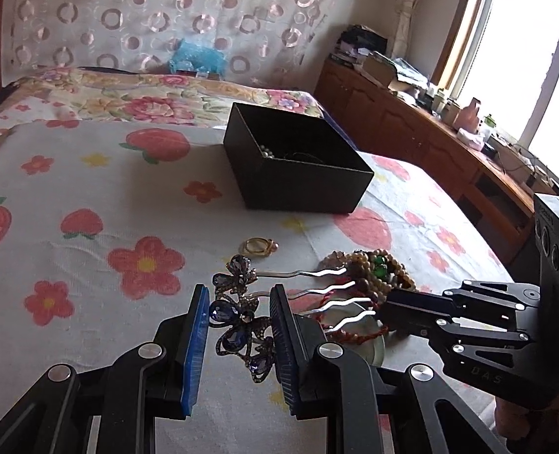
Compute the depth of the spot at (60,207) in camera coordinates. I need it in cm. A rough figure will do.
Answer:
About 20 cm.
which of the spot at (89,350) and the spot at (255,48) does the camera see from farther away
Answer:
The spot at (255,48).
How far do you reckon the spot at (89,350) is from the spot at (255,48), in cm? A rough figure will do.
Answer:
About 221 cm.
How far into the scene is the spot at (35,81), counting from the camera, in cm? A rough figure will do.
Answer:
About 80 cm.
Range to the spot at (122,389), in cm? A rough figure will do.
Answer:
About 6 cm.
